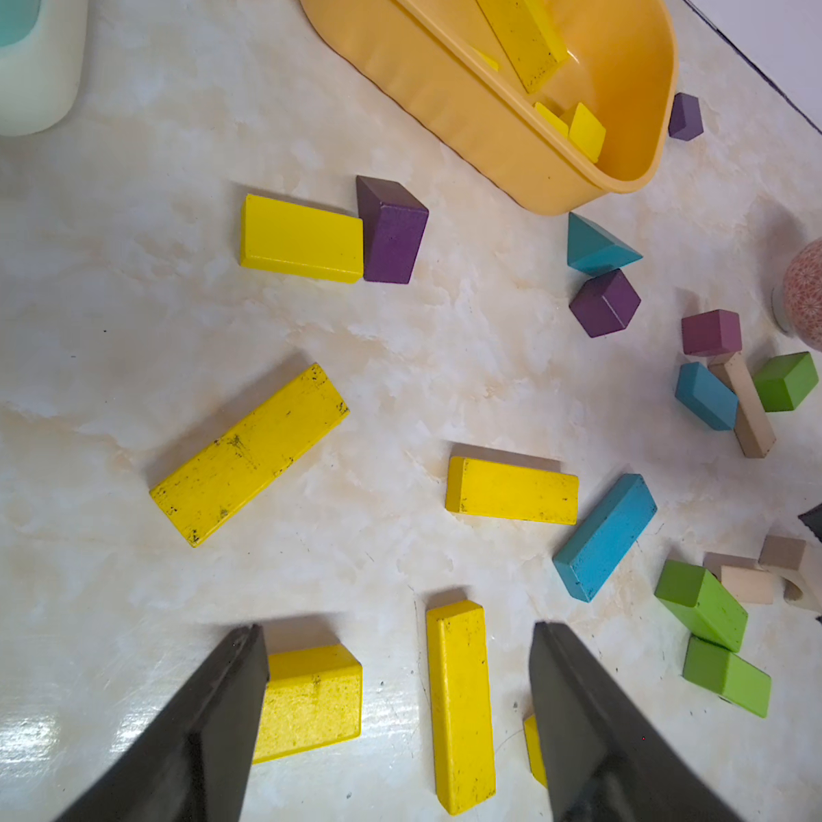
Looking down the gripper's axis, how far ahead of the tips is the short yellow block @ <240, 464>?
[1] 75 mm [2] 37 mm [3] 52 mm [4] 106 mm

4

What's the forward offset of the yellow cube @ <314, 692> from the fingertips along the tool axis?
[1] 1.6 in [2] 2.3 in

2

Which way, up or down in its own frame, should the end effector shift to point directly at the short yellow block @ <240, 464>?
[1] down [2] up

1

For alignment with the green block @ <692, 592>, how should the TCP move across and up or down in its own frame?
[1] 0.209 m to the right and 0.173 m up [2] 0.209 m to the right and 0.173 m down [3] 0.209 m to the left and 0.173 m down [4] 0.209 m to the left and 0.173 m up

2

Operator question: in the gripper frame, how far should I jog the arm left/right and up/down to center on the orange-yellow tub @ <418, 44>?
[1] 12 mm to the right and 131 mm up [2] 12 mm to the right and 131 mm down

1

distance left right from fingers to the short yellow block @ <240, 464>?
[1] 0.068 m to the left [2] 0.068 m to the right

1

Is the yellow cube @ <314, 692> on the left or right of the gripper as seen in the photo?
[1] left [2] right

1

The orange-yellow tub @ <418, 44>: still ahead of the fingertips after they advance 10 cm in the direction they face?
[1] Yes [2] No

1

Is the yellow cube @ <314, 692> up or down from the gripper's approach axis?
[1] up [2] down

2

